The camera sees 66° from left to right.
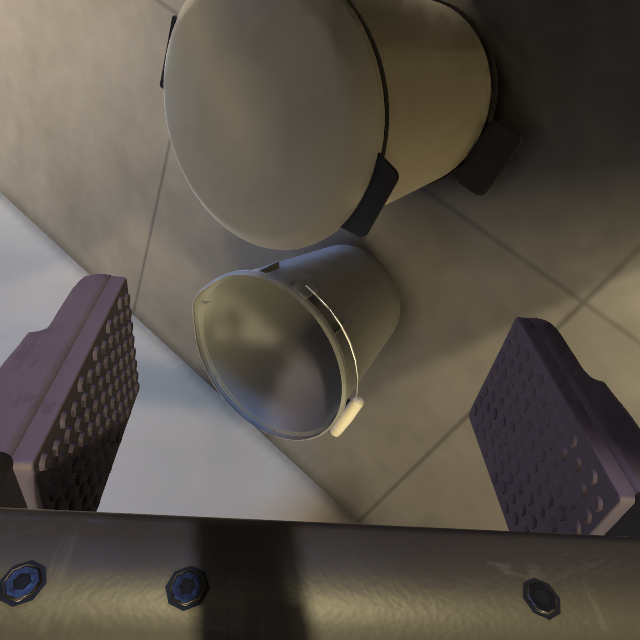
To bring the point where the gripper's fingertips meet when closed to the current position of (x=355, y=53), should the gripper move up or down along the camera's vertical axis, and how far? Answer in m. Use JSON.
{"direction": "up", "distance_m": 0.214}

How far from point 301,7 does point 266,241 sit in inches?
8.04

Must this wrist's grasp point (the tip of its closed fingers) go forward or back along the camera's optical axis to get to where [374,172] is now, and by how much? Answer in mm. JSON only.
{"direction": "forward", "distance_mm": 287}

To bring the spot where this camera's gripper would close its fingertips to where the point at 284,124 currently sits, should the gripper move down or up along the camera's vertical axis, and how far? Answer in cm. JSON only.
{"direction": "up", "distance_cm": 17.2}

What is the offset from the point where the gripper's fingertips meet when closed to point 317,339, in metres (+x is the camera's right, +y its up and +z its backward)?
(-0.005, -0.029, -0.842)

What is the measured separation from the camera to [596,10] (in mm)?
574

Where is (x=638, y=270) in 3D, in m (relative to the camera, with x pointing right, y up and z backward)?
(0.423, 0.066, -0.655)

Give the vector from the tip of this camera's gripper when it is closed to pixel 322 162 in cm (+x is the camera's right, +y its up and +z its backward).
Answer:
(0.2, 14.2, -28.5)

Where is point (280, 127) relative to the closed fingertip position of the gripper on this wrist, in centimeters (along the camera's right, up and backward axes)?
(-3.3, 17.0, -28.3)

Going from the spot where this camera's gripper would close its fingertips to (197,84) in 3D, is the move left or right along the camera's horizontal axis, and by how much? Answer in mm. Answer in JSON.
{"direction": "left", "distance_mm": 110}

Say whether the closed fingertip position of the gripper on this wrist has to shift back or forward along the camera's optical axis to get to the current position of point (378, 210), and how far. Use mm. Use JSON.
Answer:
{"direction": "forward", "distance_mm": 299}

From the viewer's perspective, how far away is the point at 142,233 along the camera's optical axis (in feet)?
3.899

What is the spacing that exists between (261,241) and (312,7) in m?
0.210

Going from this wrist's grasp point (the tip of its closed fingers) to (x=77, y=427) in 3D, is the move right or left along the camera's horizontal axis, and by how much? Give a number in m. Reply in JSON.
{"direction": "left", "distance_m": 0.044}

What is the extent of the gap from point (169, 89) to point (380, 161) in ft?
0.742

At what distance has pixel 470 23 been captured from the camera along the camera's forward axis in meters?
0.625

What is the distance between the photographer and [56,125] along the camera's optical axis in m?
1.203

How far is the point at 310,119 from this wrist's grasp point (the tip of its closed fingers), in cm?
32.2

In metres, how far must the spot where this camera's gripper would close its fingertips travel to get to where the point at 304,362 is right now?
0.797

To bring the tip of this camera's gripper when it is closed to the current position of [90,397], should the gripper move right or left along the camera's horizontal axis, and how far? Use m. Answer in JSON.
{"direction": "left", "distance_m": 0.045}
